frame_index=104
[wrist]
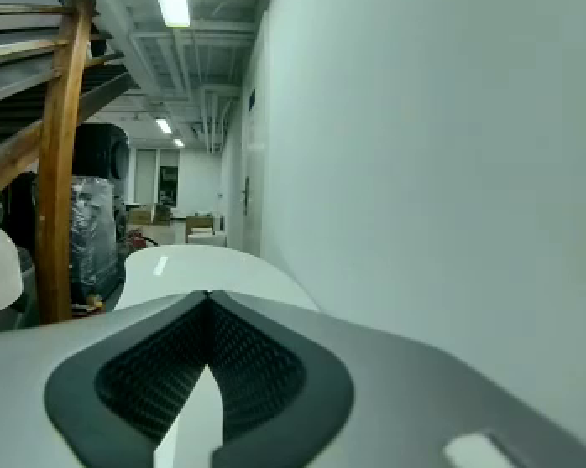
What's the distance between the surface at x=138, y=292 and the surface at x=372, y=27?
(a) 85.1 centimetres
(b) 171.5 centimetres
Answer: a
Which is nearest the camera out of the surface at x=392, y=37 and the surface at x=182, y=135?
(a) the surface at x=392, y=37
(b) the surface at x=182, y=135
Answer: a
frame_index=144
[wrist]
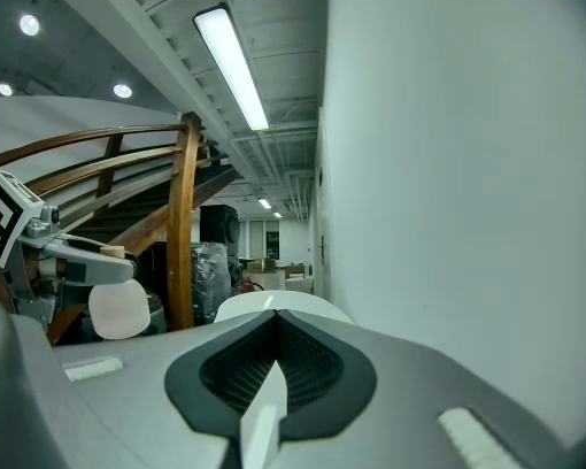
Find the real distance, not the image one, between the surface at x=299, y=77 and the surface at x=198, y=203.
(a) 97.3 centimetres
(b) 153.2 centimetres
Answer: b
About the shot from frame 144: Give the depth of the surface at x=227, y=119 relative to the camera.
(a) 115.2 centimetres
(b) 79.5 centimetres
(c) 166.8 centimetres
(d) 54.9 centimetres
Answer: c
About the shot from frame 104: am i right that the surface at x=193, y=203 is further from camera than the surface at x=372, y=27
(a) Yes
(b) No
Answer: a
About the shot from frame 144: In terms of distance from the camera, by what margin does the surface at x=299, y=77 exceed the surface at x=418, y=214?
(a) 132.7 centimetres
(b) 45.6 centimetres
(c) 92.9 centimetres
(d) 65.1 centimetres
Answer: c
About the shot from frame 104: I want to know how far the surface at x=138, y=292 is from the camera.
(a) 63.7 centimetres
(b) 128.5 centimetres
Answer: a
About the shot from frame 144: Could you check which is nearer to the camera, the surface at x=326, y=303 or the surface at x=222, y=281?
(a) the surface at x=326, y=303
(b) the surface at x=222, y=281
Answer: a
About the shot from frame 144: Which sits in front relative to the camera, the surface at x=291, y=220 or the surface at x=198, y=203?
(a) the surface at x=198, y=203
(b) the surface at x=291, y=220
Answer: a
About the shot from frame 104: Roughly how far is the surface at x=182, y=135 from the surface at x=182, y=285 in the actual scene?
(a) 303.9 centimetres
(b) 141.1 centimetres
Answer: a
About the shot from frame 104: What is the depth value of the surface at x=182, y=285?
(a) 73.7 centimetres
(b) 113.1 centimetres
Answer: a
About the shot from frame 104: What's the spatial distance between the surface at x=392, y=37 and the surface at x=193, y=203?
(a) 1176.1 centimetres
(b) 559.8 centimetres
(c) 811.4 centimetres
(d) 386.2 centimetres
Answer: d
